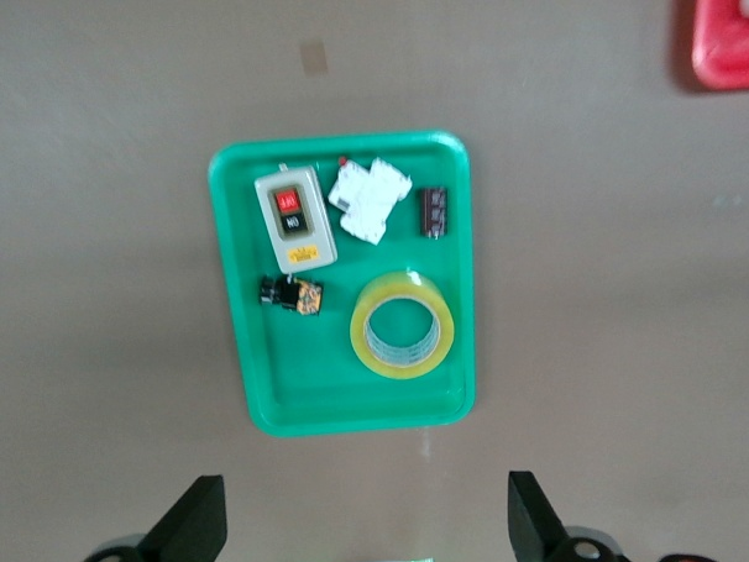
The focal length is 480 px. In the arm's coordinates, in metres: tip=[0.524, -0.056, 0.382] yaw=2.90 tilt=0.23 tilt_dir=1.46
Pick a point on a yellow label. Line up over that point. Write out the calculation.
Yellow label: at (300, 253)
Spot straight below the gripper: (378, 249)
Offset right in the picture ~ -0.079 m
Offset up in the picture ~ 0.007 m
Picture right, in the arm's axes = (cos(yaw), sin(yaw)) = (cos(2.90), sin(2.90)) = (-0.971, 0.239)
Picture up, in the arm's axes = (-sin(yaw), cos(yaw)) = (-0.239, -0.971)
Move = offset right * picture right + offset up * picture up = -0.079 * (-0.971, 0.239) + 0.007 * (-0.239, -0.971) = (0.075, -0.026) m
New position = tip + move = (0.524, -0.056) + (0.075, -0.026) = (0.599, -0.082) m
Length of the move = sqrt(0.075**2 + (-0.026)**2) = 0.079 m
Lined up before the move (within 0.02 m)? 0.079 >= 0.02, so no
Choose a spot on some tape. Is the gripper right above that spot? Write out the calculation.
Tape: at (391, 361)
Spot straight below the gripper: (378, 249)
Offset right in the picture ~ 0.010 m
Offset up in the picture ~ -0.119 m
Picture right, in the arm's axes = (cos(yaw), sin(yaw)) = (cos(2.90), sin(2.90)) = (-0.971, 0.239)
Picture up, in the arm's axes = (-sin(yaw), cos(yaw)) = (-0.239, -0.971)
Move = offset right * picture right + offset up * picture up = 0.010 * (-0.971, 0.239) + (-0.119) * (-0.239, -0.971) = (0.019, 0.118) m
New position = tip + move = (0.524, -0.056) + (0.019, 0.118) = (0.543, 0.062) m
Length of the move = sqrt(0.019**2 + 0.118**2) = 0.120 m
Lined up (within 0.02 m)? 0.120 >= 0.02, so no
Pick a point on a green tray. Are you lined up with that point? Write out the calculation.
Green tray: at (309, 385)
Spot straight below the gripper: (378, 249)
Offset right in the picture ~ -0.090 m
Offset up in the picture ~ -0.166 m
Picture right, in the arm's axes = (cos(yaw), sin(yaw)) = (cos(2.90), sin(2.90)) = (-0.971, 0.239)
Picture up, in the arm's axes = (-sin(yaw), cos(yaw)) = (-0.239, -0.971)
Move = offset right * picture right + offset up * picture up = -0.090 * (-0.971, 0.239) + (-0.166) * (-0.239, -0.971) = (0.127, 0.140) m
New position = tip + move = (0.524, -0.056) + (0.127, 0.140) = (0.651, 0.084) m
Length of the move = sqrt(0.127**2 + 0.140**2) = 0.189 m
Lined up (within 0.02 m)? 0.189 >= 0.02, so no
